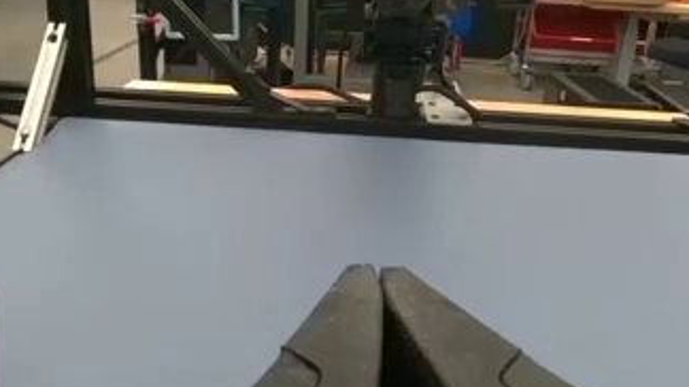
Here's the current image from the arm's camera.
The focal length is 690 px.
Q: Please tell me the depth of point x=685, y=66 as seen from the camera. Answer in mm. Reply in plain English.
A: The distance between the lens and point x=685, y=66 is 3519mm.
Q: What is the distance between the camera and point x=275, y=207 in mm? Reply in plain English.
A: The distance between the lens and point x=275, y=207 is 568mm.
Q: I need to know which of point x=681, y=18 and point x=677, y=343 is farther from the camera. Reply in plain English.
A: Of point x=681, y=18 and point x=677, y=343, the one with the larger depth is point x=681, y=18.
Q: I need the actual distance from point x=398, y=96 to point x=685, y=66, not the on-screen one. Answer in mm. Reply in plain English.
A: In the real scene, point x=398, y=96 and point x=685, y=66 are separated by 3274mm, point to point.
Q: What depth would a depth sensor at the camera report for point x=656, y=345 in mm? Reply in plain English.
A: The camera sees point x=656, y=345 at a depth of 417mm.
